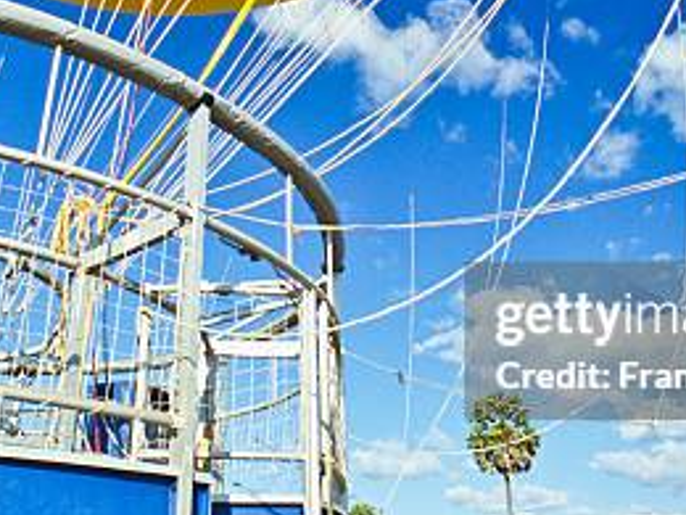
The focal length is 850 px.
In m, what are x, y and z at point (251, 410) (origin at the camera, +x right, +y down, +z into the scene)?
(-0.57, 0.94, 5.44)

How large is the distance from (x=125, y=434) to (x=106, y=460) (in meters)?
3.94

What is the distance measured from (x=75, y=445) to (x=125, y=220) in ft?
4.87

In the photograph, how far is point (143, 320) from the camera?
20.3 ft

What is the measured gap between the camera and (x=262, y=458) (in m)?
5.15

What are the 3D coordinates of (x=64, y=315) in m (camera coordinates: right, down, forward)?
(-1.53, 0.31, 4.70)

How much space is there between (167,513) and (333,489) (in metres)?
2.09

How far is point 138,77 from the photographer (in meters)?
4.02

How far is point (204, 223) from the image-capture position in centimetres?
411

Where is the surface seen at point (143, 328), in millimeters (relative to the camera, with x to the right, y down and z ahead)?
(-1443, 500, 6202)

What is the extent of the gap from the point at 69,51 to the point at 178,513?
82.3 inches

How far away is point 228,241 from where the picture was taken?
4.79 meters

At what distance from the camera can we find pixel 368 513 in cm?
4381

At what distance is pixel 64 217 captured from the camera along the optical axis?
18.2 ft

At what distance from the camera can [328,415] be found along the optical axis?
5435 millimetres

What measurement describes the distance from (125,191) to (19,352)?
1200 mm

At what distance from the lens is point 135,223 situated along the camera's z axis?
5.01 metres

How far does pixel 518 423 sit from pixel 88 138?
45973 mm
